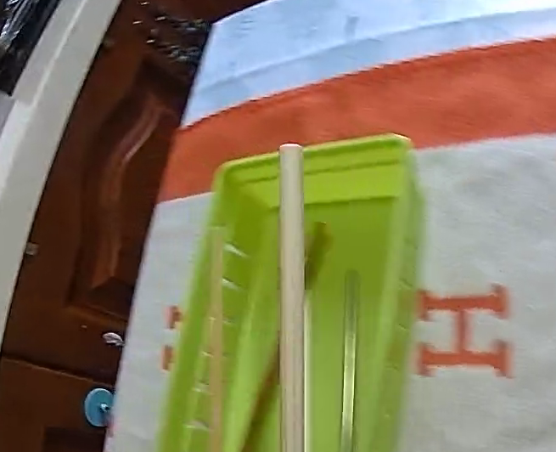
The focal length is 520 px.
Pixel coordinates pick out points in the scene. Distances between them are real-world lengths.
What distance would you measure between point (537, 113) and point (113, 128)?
0.41 metres

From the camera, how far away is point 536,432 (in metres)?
0.20

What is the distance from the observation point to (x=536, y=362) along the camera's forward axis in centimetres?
21.2

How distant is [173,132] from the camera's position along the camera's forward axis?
60.7 centimetres

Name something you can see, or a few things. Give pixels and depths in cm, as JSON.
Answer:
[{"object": "cream towel", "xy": [502, 369], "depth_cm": 21.9}]

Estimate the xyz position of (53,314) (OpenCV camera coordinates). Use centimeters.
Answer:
(-20.4, 7.2, 43.9)

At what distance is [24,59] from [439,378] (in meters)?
0.53

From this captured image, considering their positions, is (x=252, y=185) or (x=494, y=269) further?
(x=252, y=185)

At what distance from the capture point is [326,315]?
0.28 m

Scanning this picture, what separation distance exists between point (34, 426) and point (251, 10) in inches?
17.09

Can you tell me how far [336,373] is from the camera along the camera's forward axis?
0.26 m

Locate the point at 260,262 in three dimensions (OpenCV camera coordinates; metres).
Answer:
(-0.011, 0.023, 0.324)

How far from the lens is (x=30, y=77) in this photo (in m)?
0.47

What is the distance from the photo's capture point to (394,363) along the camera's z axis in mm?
224

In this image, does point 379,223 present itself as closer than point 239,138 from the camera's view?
Yes

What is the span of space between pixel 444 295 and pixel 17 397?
355 mm

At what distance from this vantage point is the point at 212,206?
306 mm

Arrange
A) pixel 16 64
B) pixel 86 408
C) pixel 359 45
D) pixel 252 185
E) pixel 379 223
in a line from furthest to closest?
pixel 16 64, pixel 86 408, pixel 359 45, pixel 252 185, pixel 379 223
